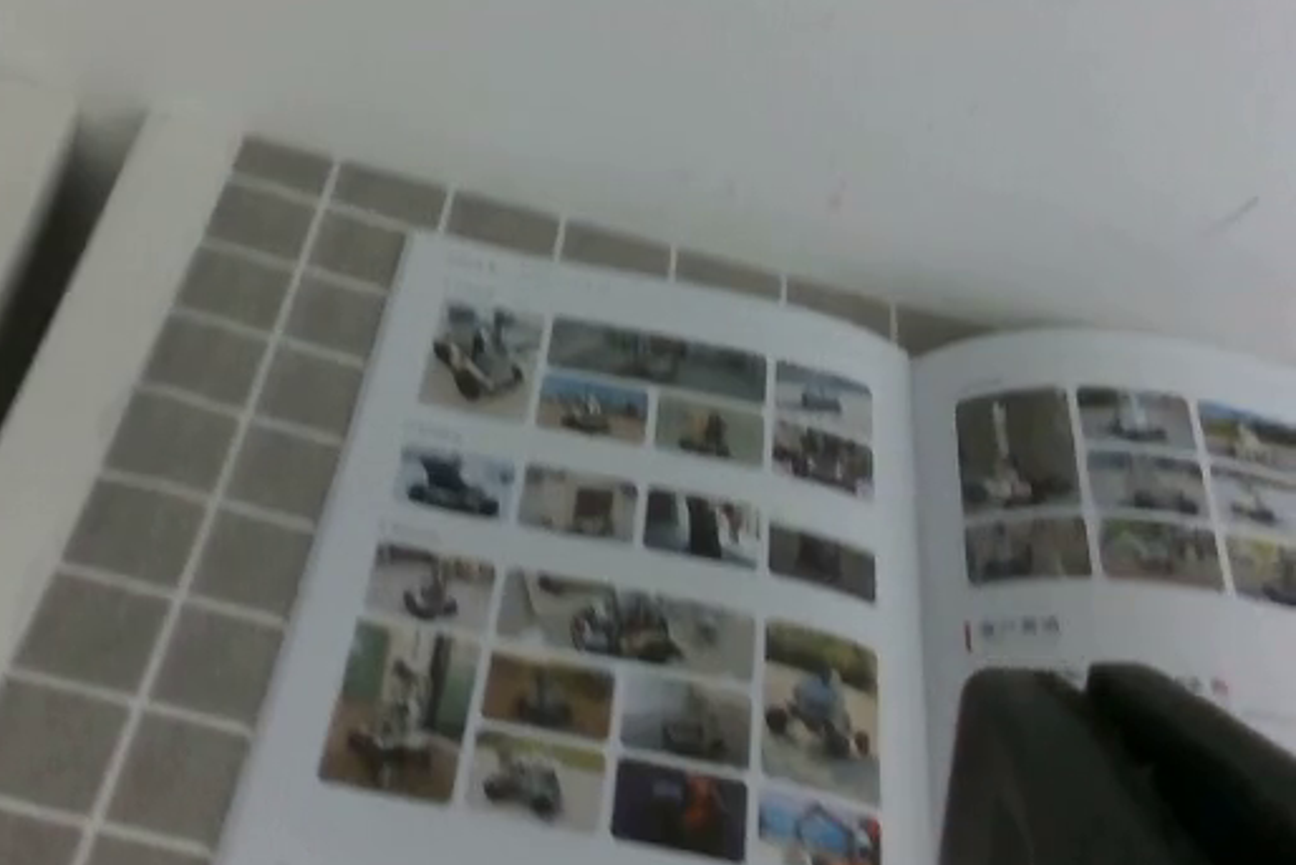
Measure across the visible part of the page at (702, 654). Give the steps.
Physical size ~ 22.2 cm
Opposite edges: (313, 555), (922, 711)
Apparent size = sqrt((922 - 313)**2 + (711 - 555)**2) = 629 px
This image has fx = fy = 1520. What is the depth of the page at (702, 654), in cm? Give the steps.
Distance = focal length * physical size / apparent size = 1520 * 22.2 / 629 = 53.6 cm
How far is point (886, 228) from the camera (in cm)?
63.4
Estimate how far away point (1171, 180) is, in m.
0.588
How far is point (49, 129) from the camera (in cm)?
66.0
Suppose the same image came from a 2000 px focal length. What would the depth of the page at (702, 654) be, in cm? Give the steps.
Distance = focal length * physical size / apparent size = 2000 * 22.2 / 629 = 70.6 cm
